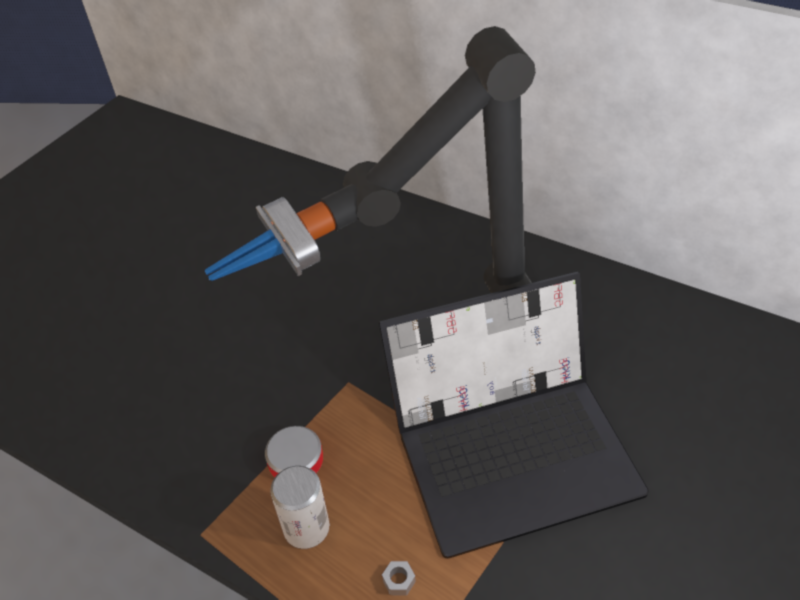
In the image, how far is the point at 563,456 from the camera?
1.157 m

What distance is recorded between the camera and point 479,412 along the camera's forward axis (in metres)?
1.217

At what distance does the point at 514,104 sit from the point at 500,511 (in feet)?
1.852

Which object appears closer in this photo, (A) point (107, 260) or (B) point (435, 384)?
(B) point (435, 384)

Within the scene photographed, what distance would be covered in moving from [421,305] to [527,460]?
1.196 ft

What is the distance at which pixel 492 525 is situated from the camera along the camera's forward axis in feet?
3.568

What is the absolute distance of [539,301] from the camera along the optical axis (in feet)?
3.837

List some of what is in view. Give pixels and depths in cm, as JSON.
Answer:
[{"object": "laptop", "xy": [504, 416], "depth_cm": 120.9}, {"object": "can", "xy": [300, 506], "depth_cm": 100.0}]

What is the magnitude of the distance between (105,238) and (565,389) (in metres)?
0.952

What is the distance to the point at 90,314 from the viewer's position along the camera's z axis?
141.0 centimetres

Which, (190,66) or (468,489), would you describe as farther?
(190,66)

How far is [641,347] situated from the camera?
1.308 metres

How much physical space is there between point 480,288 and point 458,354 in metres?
0.274

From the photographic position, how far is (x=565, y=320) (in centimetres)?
119.4

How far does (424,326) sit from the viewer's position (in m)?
1.136

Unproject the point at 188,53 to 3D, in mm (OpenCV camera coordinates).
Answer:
(-460, -536, 1673)

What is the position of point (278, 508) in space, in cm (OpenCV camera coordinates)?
(-16.0, 27.4, 101.2)
